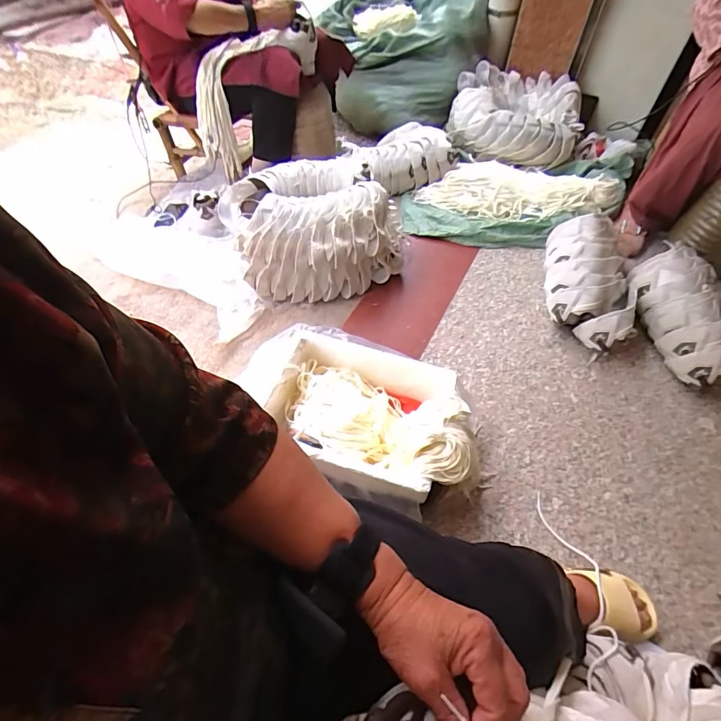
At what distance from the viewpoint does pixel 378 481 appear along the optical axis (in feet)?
2.354

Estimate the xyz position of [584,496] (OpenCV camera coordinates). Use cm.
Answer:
(44.5, 27.0, 87.0)

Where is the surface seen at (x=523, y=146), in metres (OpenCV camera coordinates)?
(0.522, -0.684, 1.401)

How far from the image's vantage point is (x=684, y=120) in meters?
1.115

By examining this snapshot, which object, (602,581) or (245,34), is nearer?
(602,581)

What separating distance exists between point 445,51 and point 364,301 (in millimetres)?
1085

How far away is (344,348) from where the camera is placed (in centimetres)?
89.7

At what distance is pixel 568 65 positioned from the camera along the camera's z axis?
151.5 centimetres

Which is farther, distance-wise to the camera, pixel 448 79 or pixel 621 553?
pixel 448 79

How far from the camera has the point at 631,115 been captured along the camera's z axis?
1546 millimetres

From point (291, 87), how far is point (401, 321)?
931 millimetres

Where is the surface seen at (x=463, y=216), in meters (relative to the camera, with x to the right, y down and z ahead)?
(0.324, -0.452, 1.369)

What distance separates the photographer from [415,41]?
1671mm

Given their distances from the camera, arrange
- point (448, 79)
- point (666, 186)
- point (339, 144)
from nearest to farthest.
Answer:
1. point (666, 186)
2. point (448, 79)
3. point (339, 144)

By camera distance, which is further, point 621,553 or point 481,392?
point 481,392

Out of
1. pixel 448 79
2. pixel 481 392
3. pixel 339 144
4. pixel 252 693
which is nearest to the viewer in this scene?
pixel 252 693

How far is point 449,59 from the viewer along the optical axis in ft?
5.165

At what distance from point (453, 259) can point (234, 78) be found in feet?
3.042

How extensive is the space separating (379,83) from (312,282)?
43.37 inches

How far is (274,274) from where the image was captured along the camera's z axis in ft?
3.857

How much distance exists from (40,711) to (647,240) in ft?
4.994

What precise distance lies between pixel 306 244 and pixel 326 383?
0.435 meters

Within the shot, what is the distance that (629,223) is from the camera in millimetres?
1262
